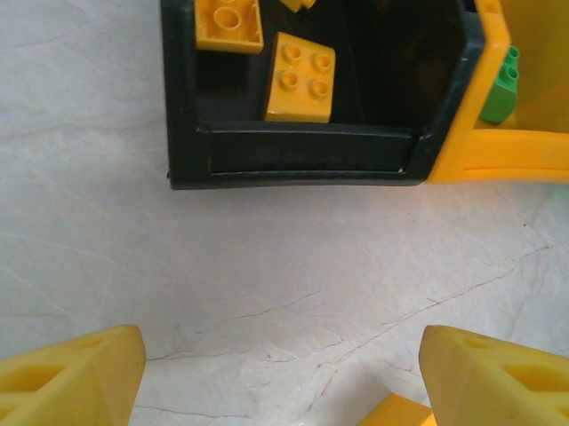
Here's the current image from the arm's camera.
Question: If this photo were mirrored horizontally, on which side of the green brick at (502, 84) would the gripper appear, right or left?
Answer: Right.

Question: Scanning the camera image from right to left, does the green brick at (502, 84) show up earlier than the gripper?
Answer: Yes.

